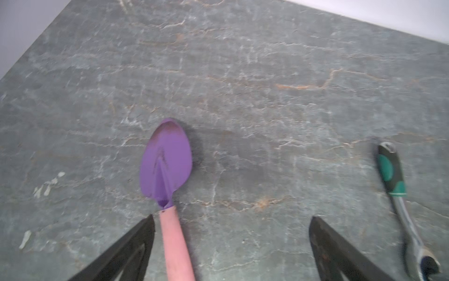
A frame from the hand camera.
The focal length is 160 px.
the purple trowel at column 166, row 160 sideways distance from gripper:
left 2.7 inches
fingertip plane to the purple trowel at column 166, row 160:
3.5 inches
